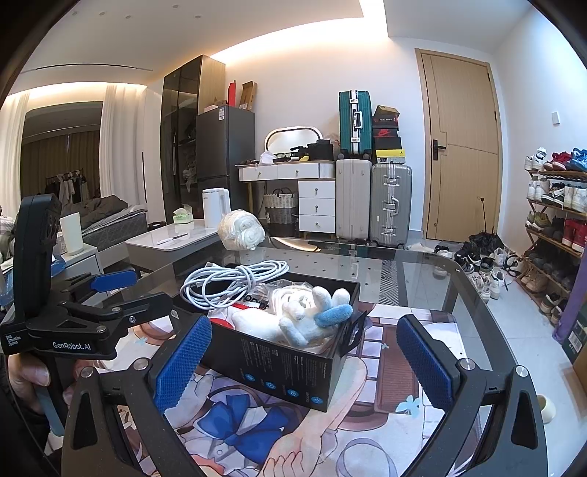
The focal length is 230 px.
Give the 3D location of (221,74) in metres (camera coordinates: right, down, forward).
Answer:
(-1.106, -2.391, 2.124)

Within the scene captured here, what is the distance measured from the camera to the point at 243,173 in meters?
2.118

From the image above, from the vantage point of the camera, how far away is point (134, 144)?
2427mm

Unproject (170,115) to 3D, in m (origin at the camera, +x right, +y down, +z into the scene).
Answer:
(-1.822, -1.885, 2.219)

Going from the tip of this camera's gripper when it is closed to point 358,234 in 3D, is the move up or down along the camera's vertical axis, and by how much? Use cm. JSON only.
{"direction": "up", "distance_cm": 21.2}

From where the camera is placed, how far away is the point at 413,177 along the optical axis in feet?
6.643

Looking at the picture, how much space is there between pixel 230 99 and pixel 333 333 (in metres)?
2.881

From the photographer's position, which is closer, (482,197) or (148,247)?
(148,247)

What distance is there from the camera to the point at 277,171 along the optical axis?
6.557ft

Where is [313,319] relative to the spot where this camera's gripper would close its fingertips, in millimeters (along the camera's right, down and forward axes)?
(6, 17, 50)

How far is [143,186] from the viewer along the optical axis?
268.7 centimetres

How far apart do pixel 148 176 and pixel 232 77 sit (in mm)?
1871

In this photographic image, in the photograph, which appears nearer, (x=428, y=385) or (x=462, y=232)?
(x=428, y=385)

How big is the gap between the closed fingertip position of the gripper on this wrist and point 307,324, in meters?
0.051

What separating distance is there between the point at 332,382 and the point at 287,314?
0.224 feet

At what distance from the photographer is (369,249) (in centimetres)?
59.4

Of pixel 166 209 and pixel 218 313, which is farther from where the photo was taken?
pixel 166 209

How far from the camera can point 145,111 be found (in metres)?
2.171

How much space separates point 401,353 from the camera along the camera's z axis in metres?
0.226

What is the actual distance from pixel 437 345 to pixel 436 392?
20 millimetres

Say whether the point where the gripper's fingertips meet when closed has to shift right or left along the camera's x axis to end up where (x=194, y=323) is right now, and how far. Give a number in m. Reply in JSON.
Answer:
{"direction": "left", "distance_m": 0.050}

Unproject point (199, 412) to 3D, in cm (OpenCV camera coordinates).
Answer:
(-9.6, 14.5, 15.2)

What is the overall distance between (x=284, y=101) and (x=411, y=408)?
2778mm

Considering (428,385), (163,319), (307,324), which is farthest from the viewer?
(163,319)

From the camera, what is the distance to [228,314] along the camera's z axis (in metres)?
0.212

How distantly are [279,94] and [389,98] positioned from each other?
4.061 ft

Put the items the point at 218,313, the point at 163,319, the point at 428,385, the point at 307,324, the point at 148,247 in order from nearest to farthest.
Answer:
the point at 428,385 < the point at 307,324 < the point at 218,313 < the point at 163,319 < the point at 148,247
